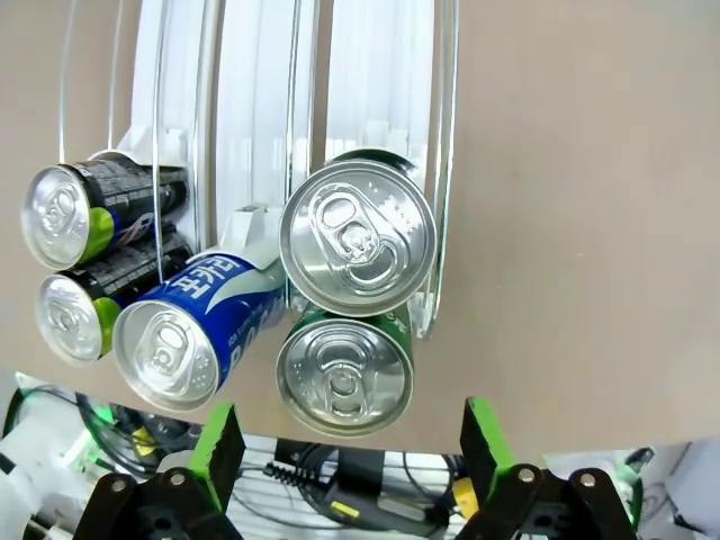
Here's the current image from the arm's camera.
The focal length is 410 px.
How far off is the blue can @ (187, 335) from whoever took this picture in centimetres? Leave out the unit.
=> 14.8
How far off is the spot at (93, 456) from whoever took this picture in centimetres? Leave out the unit.
=> 51.1
How far off is the spot at (548, 500) from whoever took this picture in centimetres? Leave out the unit.
=> 8.4
How far off is the spot at (270, 392) from whoever took this picture in centimetres? Leave out the unit.
=> 31.9
